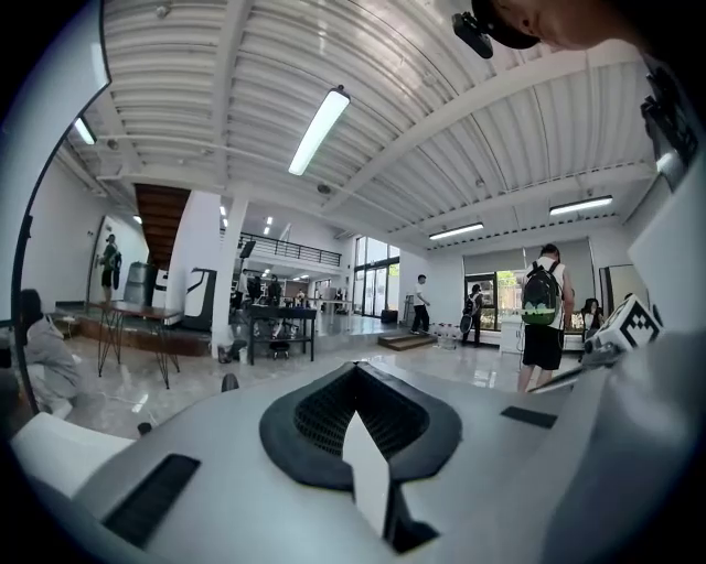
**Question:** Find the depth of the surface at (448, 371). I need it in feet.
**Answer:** 7.6

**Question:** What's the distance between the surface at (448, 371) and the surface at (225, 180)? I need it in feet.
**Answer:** 15.9

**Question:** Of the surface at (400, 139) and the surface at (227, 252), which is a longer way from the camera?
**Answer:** surface at (227, 252)

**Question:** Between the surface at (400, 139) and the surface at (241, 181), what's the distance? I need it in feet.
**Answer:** 8.5

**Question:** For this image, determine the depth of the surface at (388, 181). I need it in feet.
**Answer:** 7.7

